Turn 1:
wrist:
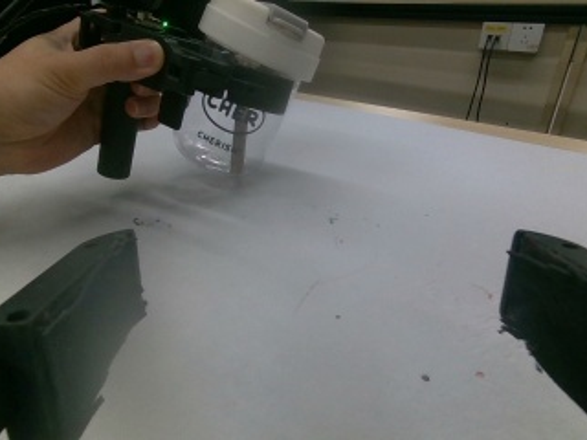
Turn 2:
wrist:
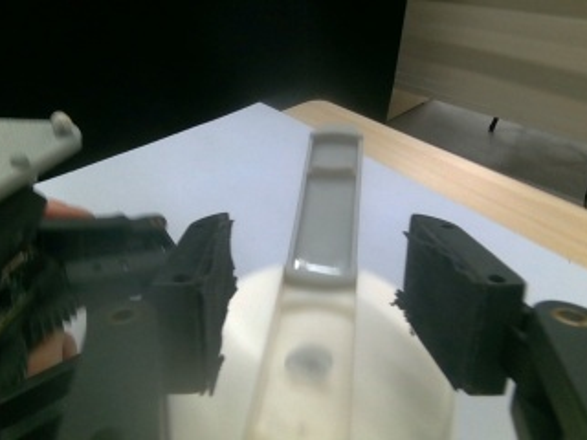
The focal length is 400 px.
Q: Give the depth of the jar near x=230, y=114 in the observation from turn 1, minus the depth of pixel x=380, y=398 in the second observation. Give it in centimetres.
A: 4 cm
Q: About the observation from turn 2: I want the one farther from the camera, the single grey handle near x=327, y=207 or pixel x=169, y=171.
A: pixel x=169, y=171
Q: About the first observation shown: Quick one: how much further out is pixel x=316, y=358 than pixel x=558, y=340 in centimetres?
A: about 9 cm
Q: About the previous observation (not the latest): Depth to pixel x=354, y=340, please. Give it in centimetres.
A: about 18 cm
